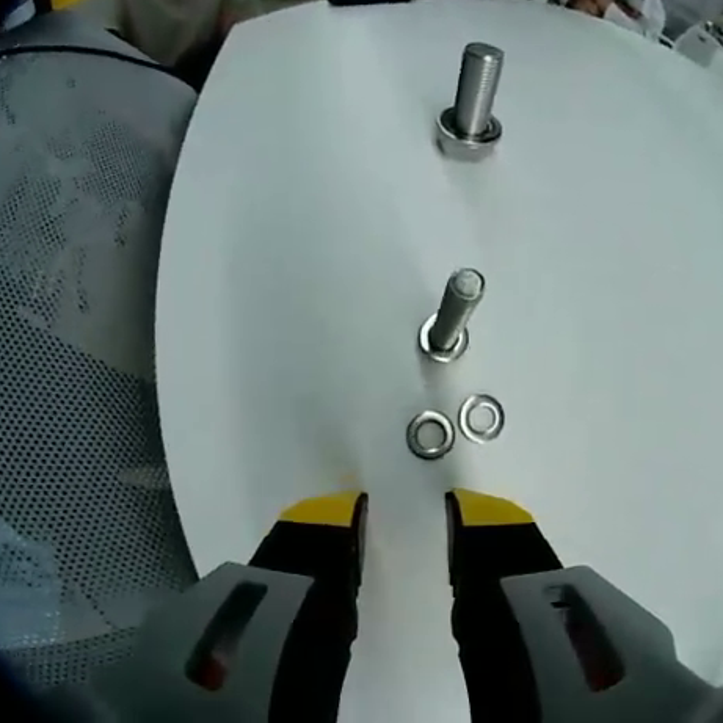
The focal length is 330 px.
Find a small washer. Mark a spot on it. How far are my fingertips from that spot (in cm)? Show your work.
Where the fingertips would meet: at (414, 481), depth ≈ 12.8 cm
Small washer: at (428, 417), depth ≈ 13.0 cm
Ahead = object depth - fingertip depth = 13.0 - 12.8 = 0.2 cm
Right of the fingertips ≈ 0.5 cm
Down from the fingertips ≈ -2.7 cm
Straight-line distance = √(ahead² + right² + down²) = √(0.2² + 0.5² + (-2.7)²) = 2.8 cm
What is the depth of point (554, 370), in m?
0.132
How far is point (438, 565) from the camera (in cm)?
11.5
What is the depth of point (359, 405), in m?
0.133
